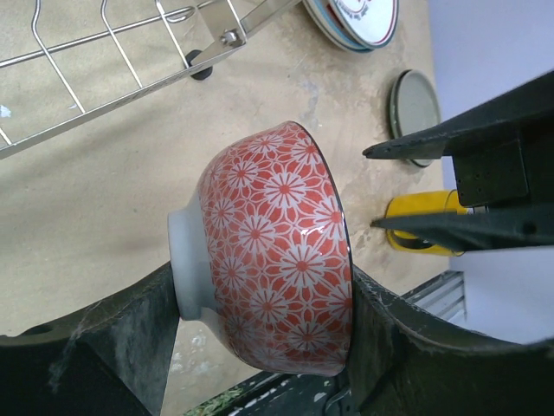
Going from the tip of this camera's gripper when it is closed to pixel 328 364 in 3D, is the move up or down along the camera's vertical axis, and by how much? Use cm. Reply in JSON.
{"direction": "down", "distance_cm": 2.9}

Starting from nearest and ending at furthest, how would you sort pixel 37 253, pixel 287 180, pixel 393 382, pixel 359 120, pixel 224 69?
pixel 393 382 < pixel 287 180 < pixel 37 253 < pixel 224 69 < pixel 359 120

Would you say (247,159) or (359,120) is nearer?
(247,159)

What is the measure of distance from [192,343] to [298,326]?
7.69 inches

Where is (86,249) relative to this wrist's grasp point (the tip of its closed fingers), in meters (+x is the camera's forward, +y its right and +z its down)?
(0.076, -0.122, 0.001)

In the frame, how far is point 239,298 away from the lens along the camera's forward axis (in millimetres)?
110

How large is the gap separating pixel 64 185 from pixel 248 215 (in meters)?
0.169

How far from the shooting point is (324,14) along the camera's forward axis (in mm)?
341

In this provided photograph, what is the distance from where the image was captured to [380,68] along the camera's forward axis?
1.591ft

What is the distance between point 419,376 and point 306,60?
1.230 feet

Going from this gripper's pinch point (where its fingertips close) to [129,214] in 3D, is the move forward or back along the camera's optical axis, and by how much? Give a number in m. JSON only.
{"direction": "forward", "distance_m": 0.095}

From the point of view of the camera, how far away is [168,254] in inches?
10.31

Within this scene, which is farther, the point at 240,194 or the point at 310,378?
the point at 310,378

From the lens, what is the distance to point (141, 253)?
9.77 inches

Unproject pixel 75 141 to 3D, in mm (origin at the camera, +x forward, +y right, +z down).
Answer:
(221, -136, -46)

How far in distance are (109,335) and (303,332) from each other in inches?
2.31

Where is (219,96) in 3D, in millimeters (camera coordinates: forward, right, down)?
(298, -55, -101)

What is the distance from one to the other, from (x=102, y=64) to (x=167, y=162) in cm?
8.0

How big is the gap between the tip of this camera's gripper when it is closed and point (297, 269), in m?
0.045

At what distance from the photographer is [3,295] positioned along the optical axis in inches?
7.64

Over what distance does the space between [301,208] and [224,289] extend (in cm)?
3.7

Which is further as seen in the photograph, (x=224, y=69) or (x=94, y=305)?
(x=224, y=69)

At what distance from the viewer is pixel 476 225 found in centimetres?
18.7

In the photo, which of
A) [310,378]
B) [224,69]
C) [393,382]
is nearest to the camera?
[393,382]

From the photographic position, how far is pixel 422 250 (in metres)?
0.424

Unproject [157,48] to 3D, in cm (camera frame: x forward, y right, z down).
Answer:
(26.2, -9.7, -12.7)

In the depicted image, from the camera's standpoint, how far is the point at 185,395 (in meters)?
0.268
